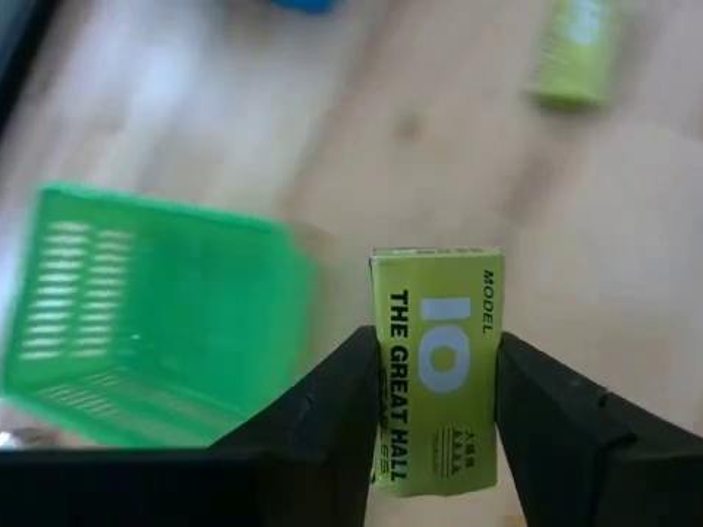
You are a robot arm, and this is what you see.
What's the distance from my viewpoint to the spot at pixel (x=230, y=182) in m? approx. 0.284 m
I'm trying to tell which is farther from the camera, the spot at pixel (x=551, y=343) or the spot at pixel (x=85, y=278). the spot at pixel (x=85, y=278)
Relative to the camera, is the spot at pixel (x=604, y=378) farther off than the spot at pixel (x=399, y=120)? no
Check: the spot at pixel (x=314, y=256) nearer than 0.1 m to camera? no
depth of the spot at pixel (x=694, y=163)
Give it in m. approx. 0.192 m
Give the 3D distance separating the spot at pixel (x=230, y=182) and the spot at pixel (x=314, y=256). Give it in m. approx. 0.072 m
